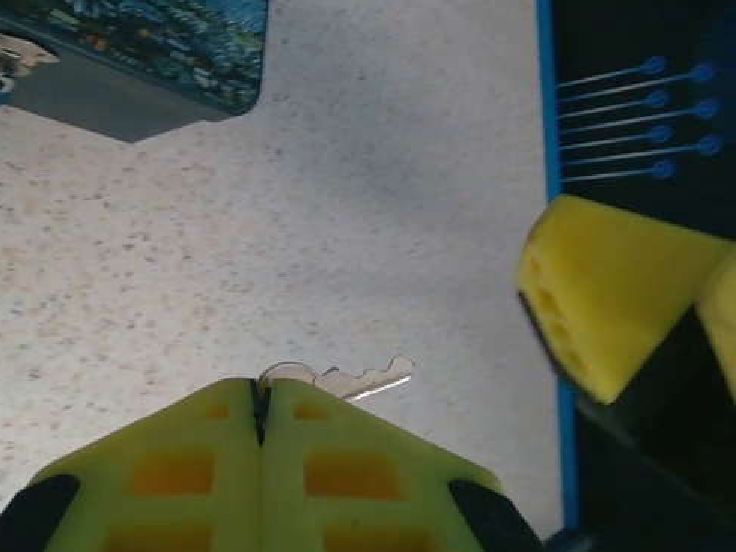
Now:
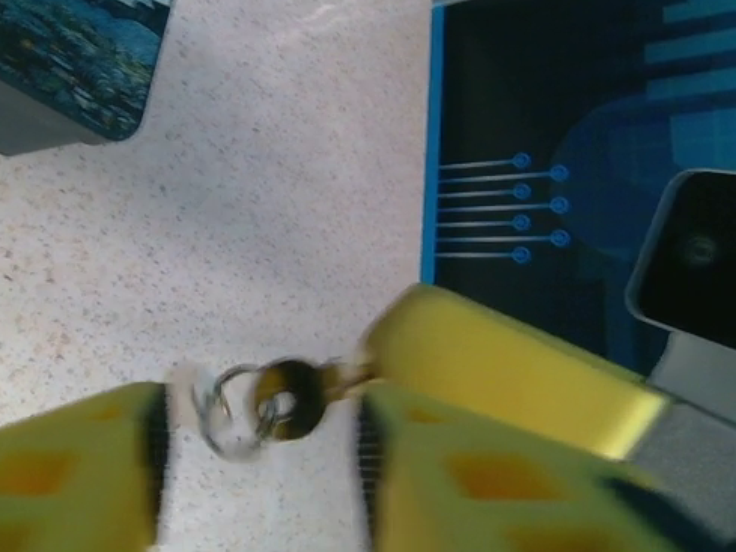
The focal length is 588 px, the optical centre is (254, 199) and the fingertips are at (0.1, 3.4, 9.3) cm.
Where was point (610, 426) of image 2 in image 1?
out of view
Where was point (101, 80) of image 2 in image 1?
[217, 56]
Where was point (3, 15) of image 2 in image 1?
[119, 8]
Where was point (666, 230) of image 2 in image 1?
out of view
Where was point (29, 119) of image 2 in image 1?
[153, 106]
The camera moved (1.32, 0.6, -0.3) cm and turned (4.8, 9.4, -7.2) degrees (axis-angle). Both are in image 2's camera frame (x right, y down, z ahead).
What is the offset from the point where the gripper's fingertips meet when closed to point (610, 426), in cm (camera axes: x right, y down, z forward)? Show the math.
Same point in image 1: out of view, so can't triangulate
Estimated depth ≈ 8.3 cm
Right of the camera = (x − centre x) × depth / focal length = (610 − 254) × 8.3 / 588 = 5.0 cm
Down from the camera = (y − centre y) × depth / focal length = (426 − 199) × 8.3 / 588 = 3.2 cm
Offset = (right, down, depth) − fingertips = (5.0, 3.2, 8.3) − (0.1, 3.4, 9.3) = (4.9, -0.2, -1.0) cm
Between the fingers? maybe
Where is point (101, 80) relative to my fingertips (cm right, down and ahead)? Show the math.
Same point in image 1: (217, 56)
Lens distortion: small
Corrected for the turn = (217, 56) rotated by (-4.8, -9.4, 7.2) degrees = (135, 95)
Shift in x = 135 − 101 = 34 px
Pixels from centre = 135 − 254 = -119 px
Depth = (focal length × move right − pixels from centre × move ahead) / shift = (588 × 1.32 − (-119) × (-0.3)) / 34 = (776.16 − 35.7) / 34 = 740.46 / 34 = 21.8 cm
Right of the camera = (x − centre x) × depth / focal length = (101 − 254) × 21.8 / 588 = -5.7 cm
Down from the camera = (y − centre y) × depth / focal length = (80 − 199) × 21.8 / 588 = -4.4 cm
Offset = (right, down, depth) − fingertips = (-5.7, -4.4, 21.8) − (0.1, 3.4, 9.3) = (-5.8, -7.8, 12.5) cm
Between the fingers? no
